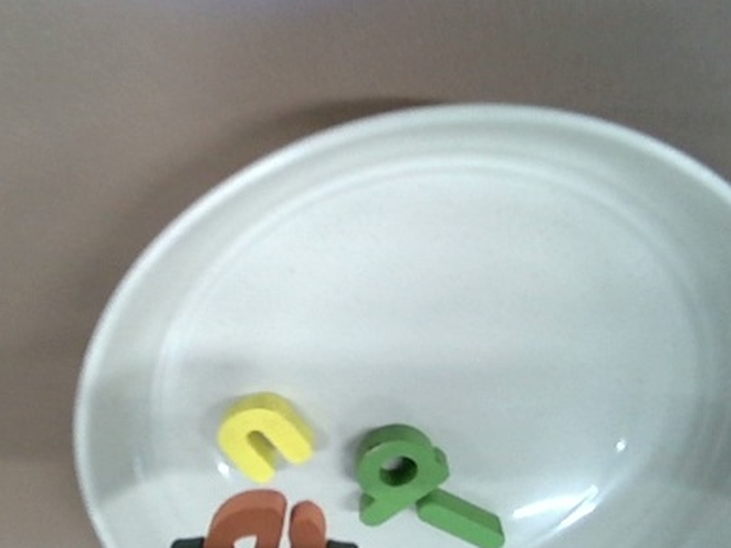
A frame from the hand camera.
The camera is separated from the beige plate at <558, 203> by 184 millimeters.
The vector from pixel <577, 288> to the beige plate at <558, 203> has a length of 27 millimeters.
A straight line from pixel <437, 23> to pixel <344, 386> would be 99 millimeters long.
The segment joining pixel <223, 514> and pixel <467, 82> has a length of 115 millimeters.
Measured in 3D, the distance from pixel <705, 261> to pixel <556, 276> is 36 millimeters.
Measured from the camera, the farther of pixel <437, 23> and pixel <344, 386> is pixel <344, 386>.
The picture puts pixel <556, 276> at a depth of 197 millimeters.
